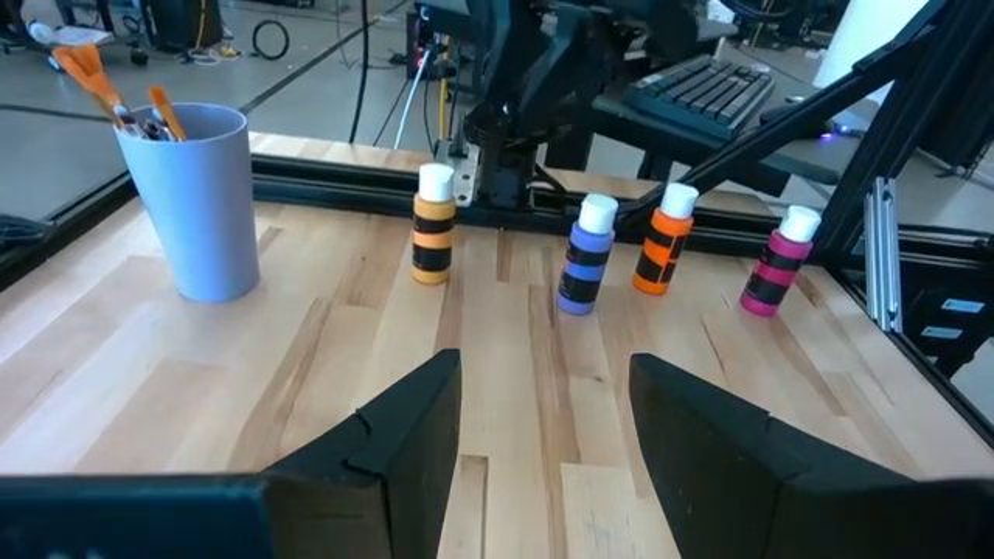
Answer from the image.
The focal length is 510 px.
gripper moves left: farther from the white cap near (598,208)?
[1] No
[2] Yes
[2]
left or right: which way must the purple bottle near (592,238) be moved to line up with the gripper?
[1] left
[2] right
[1]
